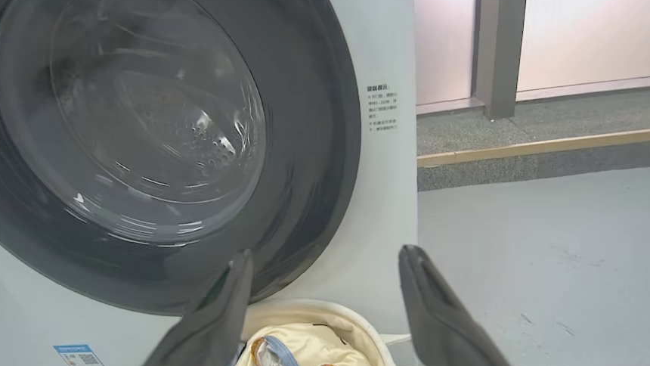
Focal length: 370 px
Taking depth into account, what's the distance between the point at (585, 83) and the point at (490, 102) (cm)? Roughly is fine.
~38 cm
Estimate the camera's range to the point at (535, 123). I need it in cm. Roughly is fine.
Maybe 118 cm.
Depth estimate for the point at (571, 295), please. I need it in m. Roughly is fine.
0.70 m, roughly.
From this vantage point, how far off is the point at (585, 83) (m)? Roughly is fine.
Looks like 1.31 m.
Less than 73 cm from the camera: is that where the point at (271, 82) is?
Yes
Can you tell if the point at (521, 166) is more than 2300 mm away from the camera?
No
